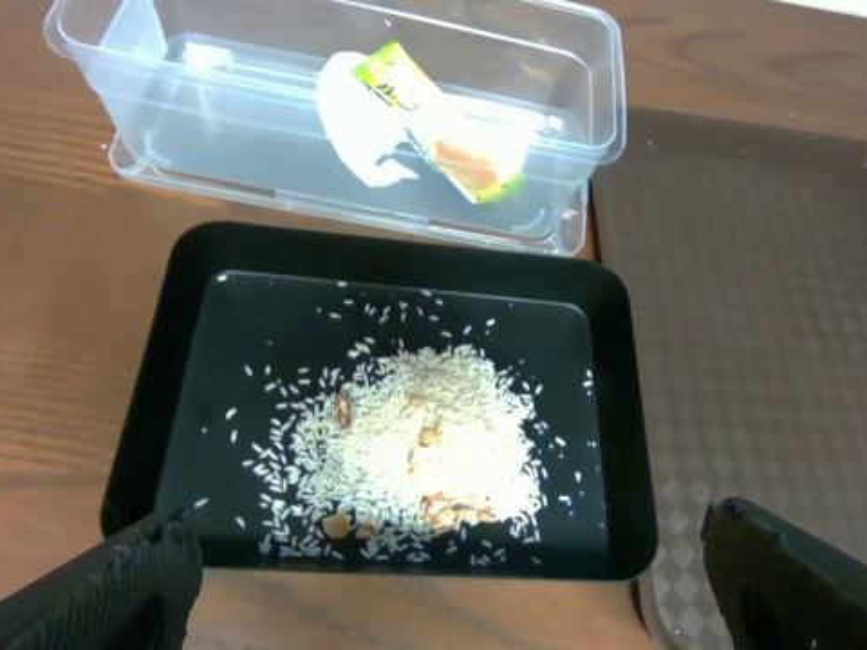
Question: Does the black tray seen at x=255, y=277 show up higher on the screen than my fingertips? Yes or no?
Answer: yes

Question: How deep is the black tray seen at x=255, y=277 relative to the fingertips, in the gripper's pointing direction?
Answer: 27.4cm

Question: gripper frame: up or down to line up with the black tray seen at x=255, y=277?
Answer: down

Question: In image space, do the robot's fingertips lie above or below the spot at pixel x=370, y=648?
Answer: above

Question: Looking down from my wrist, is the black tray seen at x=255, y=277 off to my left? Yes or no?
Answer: yes

